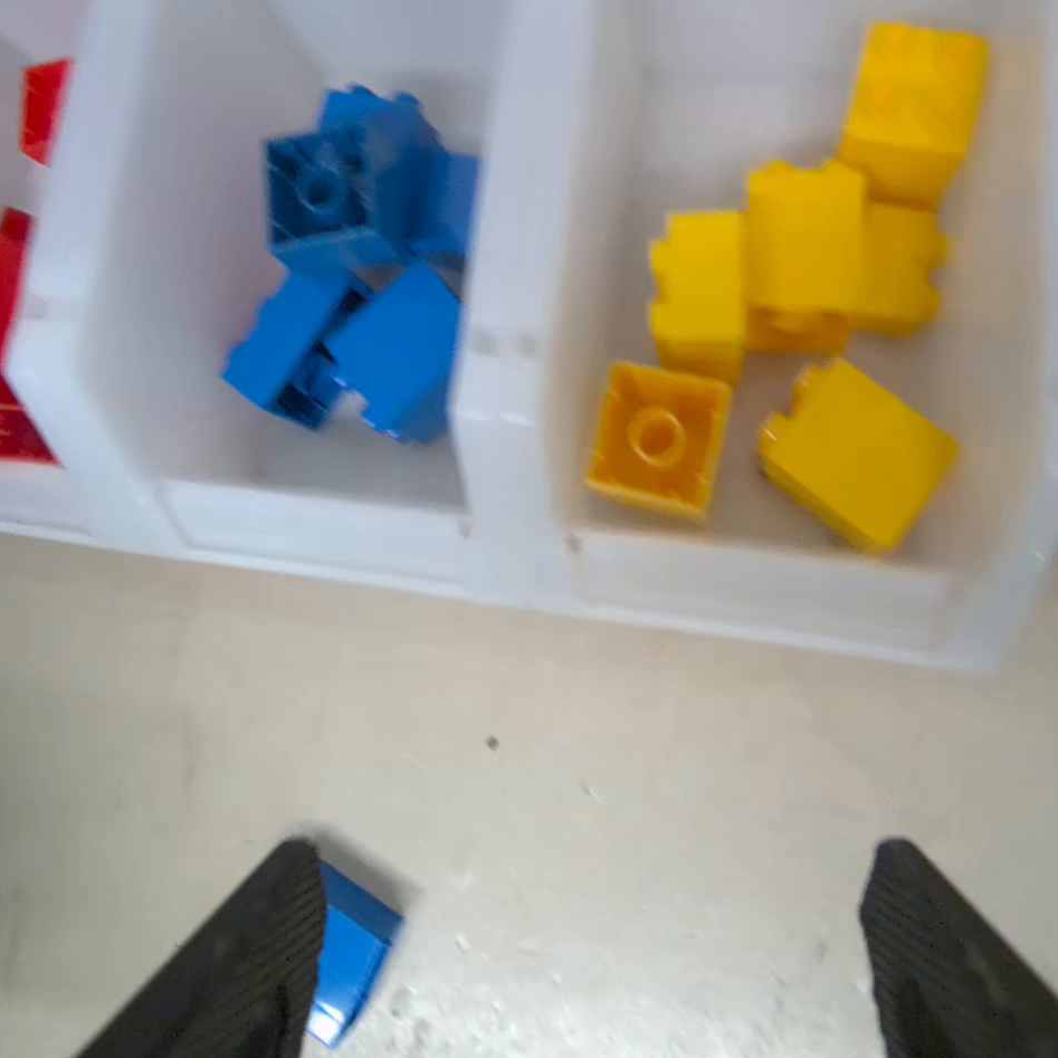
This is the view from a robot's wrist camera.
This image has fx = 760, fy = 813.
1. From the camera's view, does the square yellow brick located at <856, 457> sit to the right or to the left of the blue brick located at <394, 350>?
Right
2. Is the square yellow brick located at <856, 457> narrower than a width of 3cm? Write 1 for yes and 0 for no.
0
